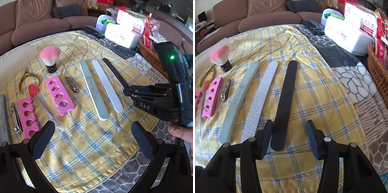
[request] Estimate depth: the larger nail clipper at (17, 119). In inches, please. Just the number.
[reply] 5
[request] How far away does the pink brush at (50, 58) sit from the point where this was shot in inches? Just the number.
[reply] 7
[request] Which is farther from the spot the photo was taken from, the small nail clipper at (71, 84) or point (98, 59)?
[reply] point (98, 59)
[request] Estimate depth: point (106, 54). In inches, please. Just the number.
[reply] 12
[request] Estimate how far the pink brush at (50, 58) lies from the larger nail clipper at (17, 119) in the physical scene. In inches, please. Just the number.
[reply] 6
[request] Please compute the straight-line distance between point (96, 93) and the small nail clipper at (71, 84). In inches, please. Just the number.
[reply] 2
